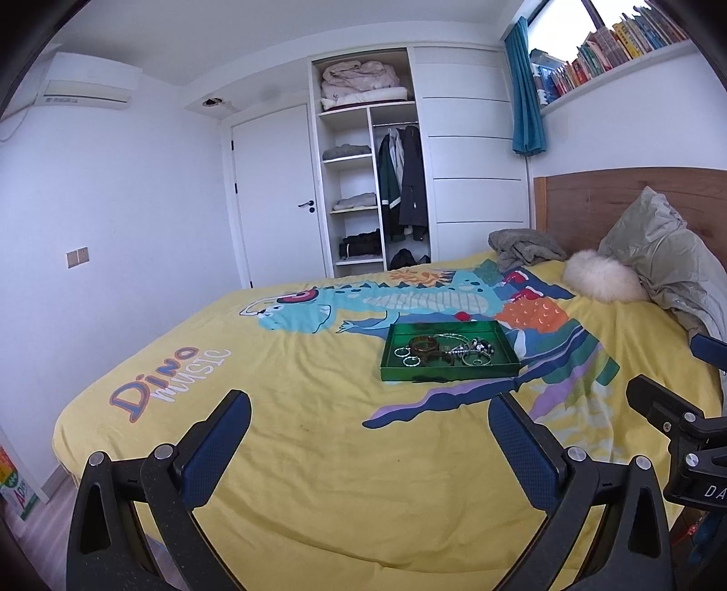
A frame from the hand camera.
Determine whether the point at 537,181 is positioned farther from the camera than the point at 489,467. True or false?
true
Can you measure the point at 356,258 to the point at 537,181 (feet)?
about 4.5 ft
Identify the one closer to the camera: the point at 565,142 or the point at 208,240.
the point at 565,142
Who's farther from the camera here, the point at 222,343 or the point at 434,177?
the point at 434,177
